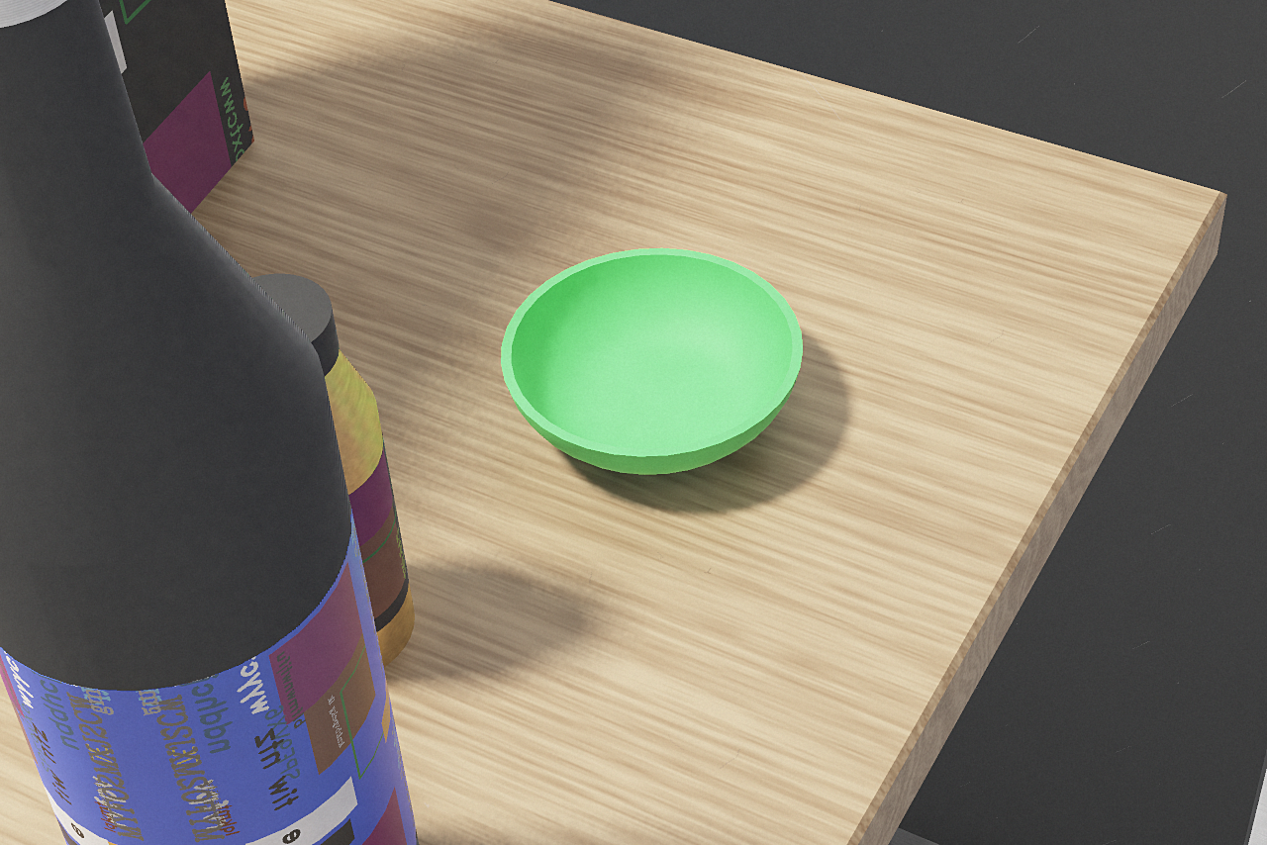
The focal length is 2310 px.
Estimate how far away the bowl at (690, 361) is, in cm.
67.2
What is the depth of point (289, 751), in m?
0.461
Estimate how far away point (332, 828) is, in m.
0.486
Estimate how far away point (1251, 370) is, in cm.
121.6
